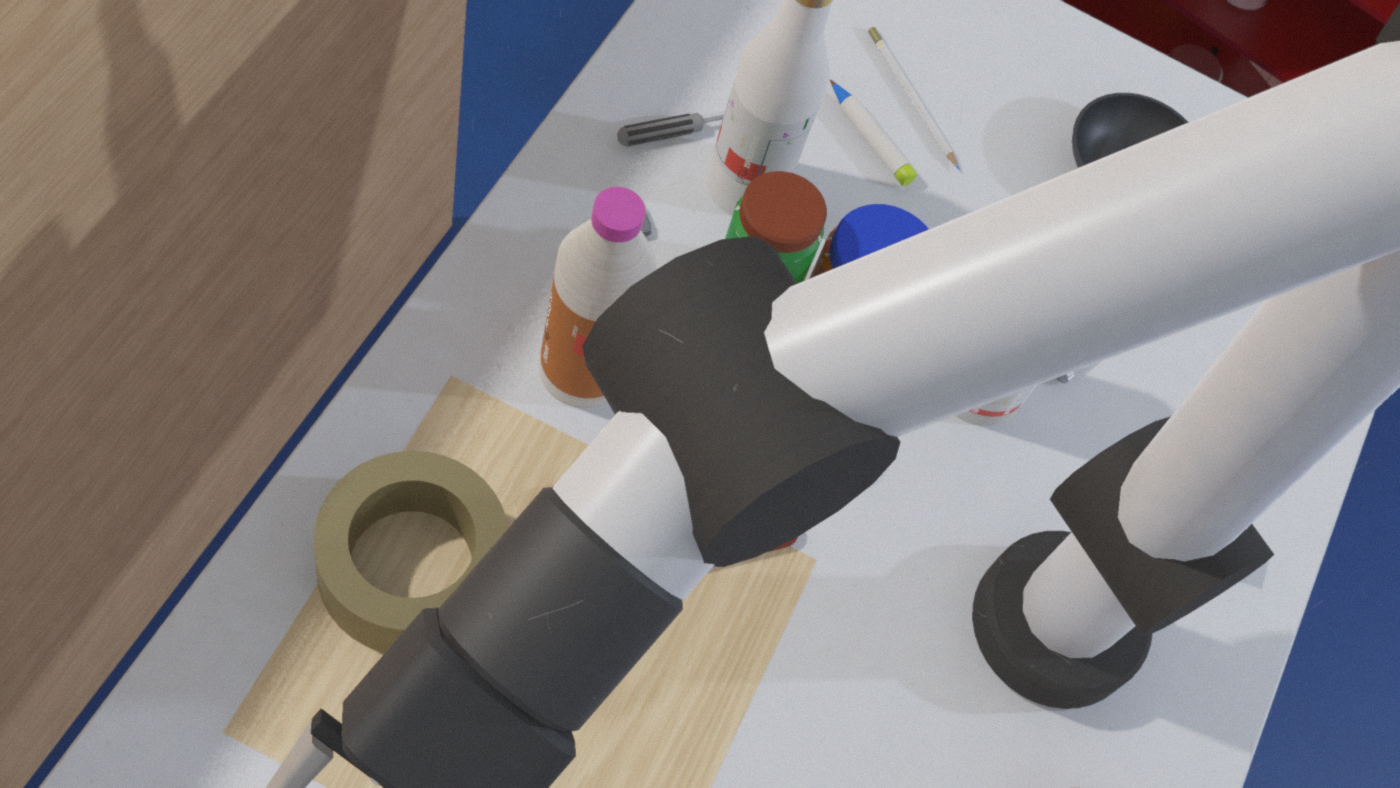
Query: Less than 1.8 m from the camera: is that where the bottle located at column 590, row 290 is?
(A) Yes
(B) No
Result: (A)
Query: hey which is further back, the spot at column 784, row 89 or the spot at column 197, row 171
(A) the spot at column 784, row 89
(B) the spot at column 197, row 171
Result: (B)
Query: What is the true 3D distance from the screwdriver located at column 663, row 128 to the bottle located at column 590, row 290?
(A) 0.450 m
(B) 0.264 m
Result: (B)
Query: From the camera's point of view, is the screwdriver located at column 663, row 128 or the spot at column 1064, row 497 farther away?
(A) the spot at column 1064, row 497
(B) the screwdriver located at column 663, row 128
Result: (B)
Query: Judging from the image, how far is the spot at column 784, row 89 from the spot at column 1008, row 559?
(A) 0.337 m
(B) 0.651 m
Result: (A)
Query: How far does the spot at column 1206, row 583 sit from the spot at column 1064, row 497?
(A) 0.141 m
(B) 0.092 m
(C) 0.216 m
(D) 0.060 m
Result: (B)
Query: What is the distance between the camera and the spot at column 316, row 413?
(A) 2.943 m
(B) 4.387 m
(C) 1.974 m
Result: (C)
Query: How far off is the spot at column 245, row 139 from whoever took this picture?
(A) 1.413 m
(B) 2.844 m
Result: (A)
